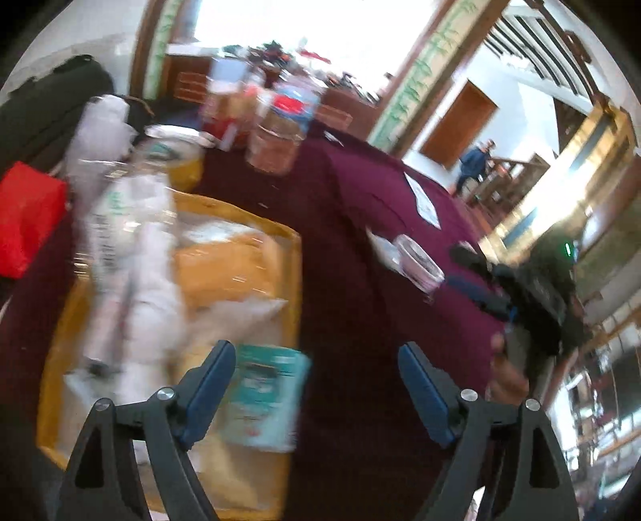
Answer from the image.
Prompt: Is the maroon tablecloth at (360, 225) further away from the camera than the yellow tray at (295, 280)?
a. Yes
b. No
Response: a

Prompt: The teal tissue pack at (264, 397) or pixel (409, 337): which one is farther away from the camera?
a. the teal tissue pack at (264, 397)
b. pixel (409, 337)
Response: b

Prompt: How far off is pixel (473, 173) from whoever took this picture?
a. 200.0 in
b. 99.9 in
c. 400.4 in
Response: b

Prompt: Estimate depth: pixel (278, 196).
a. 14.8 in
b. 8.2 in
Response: a

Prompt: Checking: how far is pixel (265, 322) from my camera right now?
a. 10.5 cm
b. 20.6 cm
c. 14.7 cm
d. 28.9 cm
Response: b

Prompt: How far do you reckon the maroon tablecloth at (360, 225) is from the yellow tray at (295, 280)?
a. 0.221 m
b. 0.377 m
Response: a

